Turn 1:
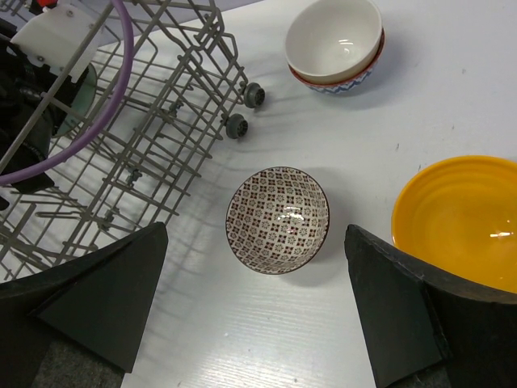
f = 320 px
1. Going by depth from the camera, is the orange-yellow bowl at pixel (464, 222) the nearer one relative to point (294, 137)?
yes
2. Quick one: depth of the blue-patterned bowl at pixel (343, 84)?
0.366 m, roughly.
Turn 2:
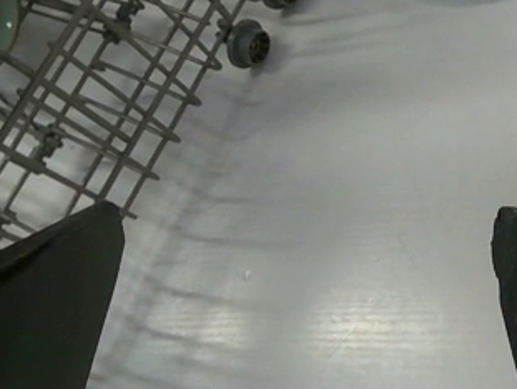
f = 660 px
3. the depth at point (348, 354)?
It's about 0.385 m away.
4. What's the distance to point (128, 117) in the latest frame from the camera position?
I'd say 0.466 m.
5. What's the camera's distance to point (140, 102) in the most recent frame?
Estimated at 0.501 m.
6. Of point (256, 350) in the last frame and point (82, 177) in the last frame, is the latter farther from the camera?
yes
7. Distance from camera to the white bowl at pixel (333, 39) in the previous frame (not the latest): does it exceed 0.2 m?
yes
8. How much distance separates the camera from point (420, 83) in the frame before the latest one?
Estimated at 0.386 m.
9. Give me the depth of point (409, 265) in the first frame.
I'd say 0.092 m.
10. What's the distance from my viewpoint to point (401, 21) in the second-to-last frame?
About 0.422 m.
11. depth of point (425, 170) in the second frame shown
That's 0.398 m.
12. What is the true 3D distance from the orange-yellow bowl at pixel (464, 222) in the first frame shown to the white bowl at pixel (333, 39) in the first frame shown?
0.267 m or so.
